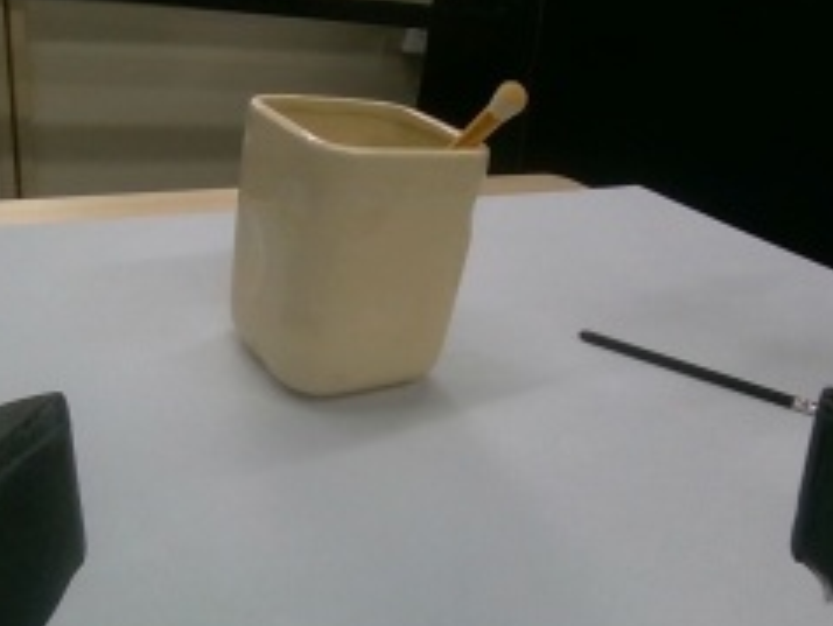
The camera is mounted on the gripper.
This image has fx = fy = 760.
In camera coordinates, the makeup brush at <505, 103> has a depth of 29 centimeters.
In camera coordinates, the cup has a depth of 27 centimeters.
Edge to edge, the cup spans 10 centimeters.
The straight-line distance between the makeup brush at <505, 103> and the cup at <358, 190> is 7 centimeters.
